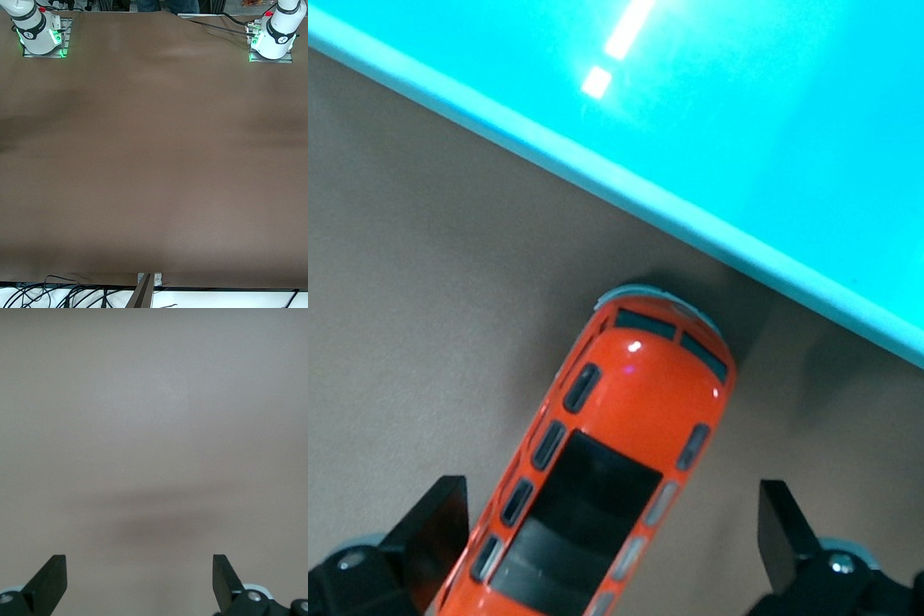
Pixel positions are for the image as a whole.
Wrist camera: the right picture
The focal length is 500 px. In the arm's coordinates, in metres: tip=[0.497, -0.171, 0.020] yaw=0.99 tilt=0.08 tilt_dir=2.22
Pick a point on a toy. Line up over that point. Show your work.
Toy: pixel (612, 544)
Going straight down, the gripper lands at: (616, 490)
Gap right in the image ≈ -0.001 m
Gap up in the image ≈ -0.003 m
Image right, in the arm's axes = (cos(yaw), sin(yaw)) = (cos(0.99), sin(0.99)) = (0.549, 0.836)
Image up, in the arm's axes = (-sin(yaw), cos(yaw)) = (-0.836, 0.549)
Move = gap right * image right + gap up * image up = -0.001 * (0.549, 0.836) + (-0.003) * (-0.836, 0.549) = (0.002, -0.002) m
New position = tip + move = (0.497, -0.171) + (0.002, -0.002) = (0.499, -0.173) m
Distance to move = sqrt(0.002^2 + (-0.002)^2) = 0.003 m
Lined up before the move (within 0.02 m)? 0.003 < 0.02, so yes
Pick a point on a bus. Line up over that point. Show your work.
Bus: pixel (602, 482)
Going straight down, the gripper lands at: (616, 490)
Gap right in the image ≈ -0.004 m
Gap up in the image ≈ 0.014 m
Image right, in the arm's axes = (cos(yaw), sin(yaw)) = (cos(0.99), sin(0.99)) = (0.549, 0.836)
Image up, in the arm's axes = (-sin(yaw), cos(yaw)) = (-0.836, 0.549)
Move = gap right * image right + gap up * image up = -0.004 * (0.549, 0.836) + 0.014 * (-0.836, 0.549) = (-0.014, 0.004) m
New position = tip + move = (0.497, -0.171) + (-0.014, 0.004) = (0.483, -0.167) m
Distance to move = sqrt((-0.014)^2 + 0.004^2) = 0.015 m
Lined up before the move (within 0.02 m)? 0.015 < 0.02, so yes
